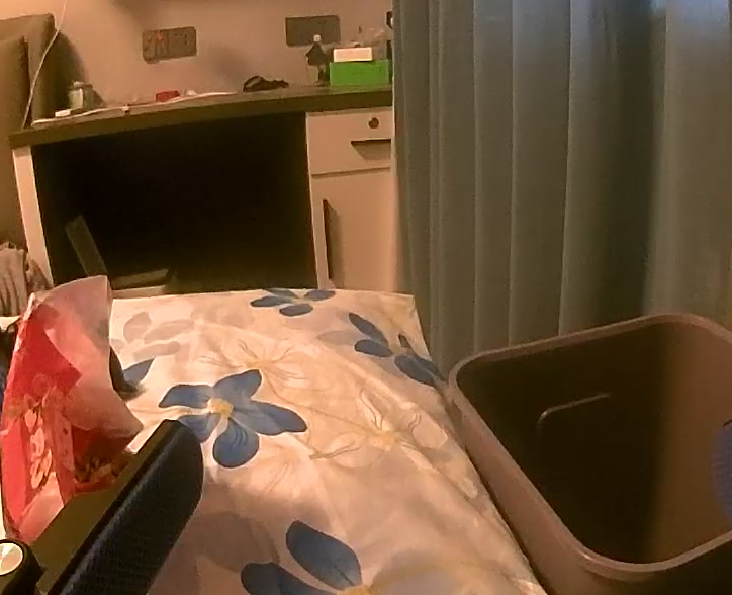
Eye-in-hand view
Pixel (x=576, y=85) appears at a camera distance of 68.5 cm.
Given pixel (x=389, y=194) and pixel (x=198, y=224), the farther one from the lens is pixel (x=198, y=224).
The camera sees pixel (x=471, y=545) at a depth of 31.4 cm.
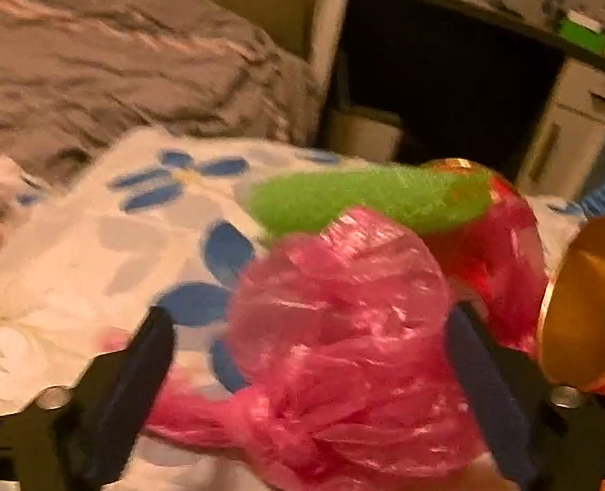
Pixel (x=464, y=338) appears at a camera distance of 9.6 cm.
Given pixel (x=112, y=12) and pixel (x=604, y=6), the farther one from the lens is pixel (x=604, y=6).
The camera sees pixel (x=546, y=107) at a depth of 110.3 cm.
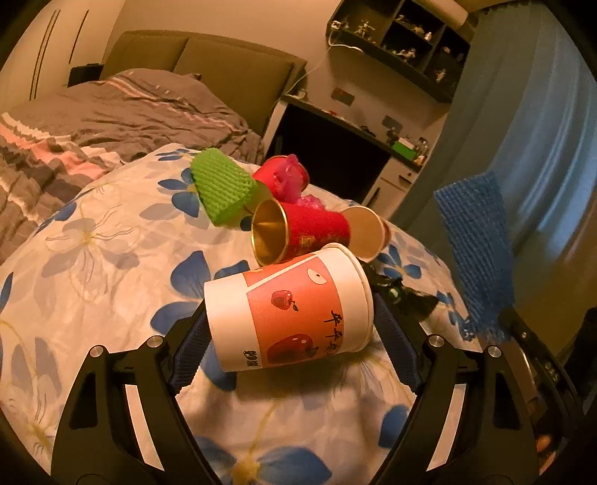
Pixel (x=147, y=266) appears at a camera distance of 16.0 cm.
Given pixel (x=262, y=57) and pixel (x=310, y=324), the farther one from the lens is pixel (x=262, y=57).
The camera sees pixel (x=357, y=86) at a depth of 144.0 cm.
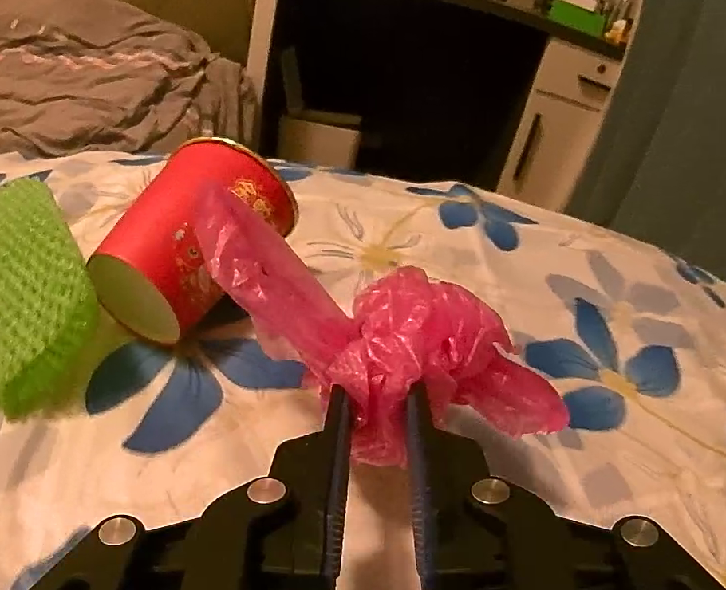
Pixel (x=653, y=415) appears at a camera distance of 21.2 cm.
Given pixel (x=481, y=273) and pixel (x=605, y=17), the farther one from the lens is pixel (x=605, y=17).
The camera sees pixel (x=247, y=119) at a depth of 110.7 cm.
